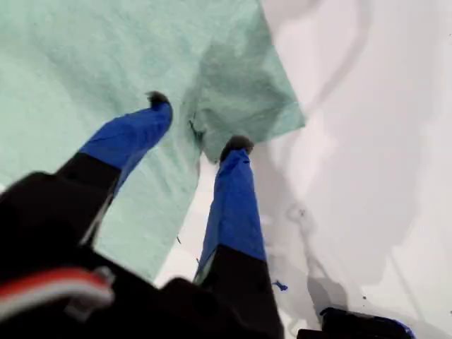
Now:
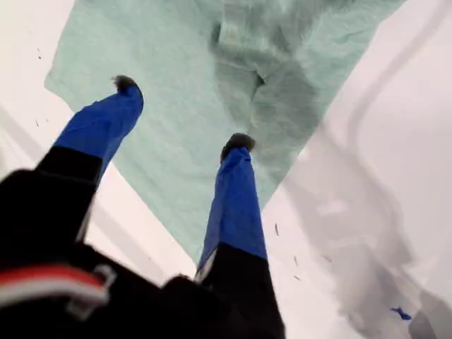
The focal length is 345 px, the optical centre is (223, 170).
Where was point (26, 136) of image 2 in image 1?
out of view
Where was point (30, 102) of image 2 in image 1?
out of view
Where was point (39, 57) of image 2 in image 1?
out of view
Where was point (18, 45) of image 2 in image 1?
out of view
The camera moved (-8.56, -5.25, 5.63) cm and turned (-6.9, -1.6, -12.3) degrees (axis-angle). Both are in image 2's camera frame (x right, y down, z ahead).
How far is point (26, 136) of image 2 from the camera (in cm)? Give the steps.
In image 1: out of view, so can't triangulate
Estimated depth ≈ 39.8 cm
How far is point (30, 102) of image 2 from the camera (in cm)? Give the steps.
In image 1: out of view, so can't triangulate
Estimated depth ≈ 37.3 cm
